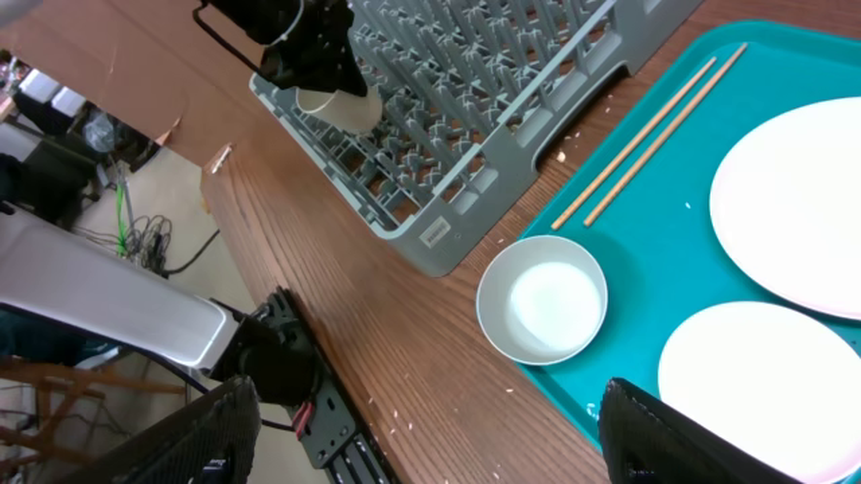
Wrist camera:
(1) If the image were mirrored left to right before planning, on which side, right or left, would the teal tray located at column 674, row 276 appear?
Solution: Left
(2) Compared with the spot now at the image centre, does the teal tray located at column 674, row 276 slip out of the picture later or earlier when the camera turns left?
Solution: Earlier
